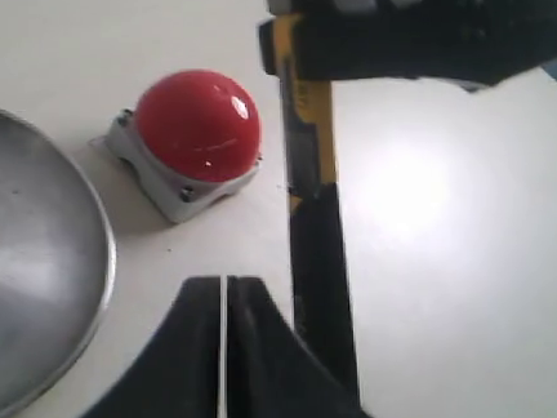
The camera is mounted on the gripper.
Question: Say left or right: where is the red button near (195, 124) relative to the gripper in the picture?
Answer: left

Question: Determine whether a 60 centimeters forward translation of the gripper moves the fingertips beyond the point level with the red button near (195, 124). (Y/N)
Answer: Y.

